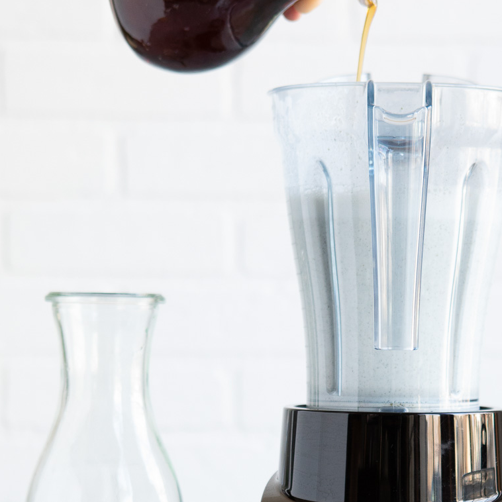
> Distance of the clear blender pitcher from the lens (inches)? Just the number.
37.3
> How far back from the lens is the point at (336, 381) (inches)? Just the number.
38.3
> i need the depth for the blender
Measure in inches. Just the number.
35.1
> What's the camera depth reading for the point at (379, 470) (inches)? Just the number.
35.1
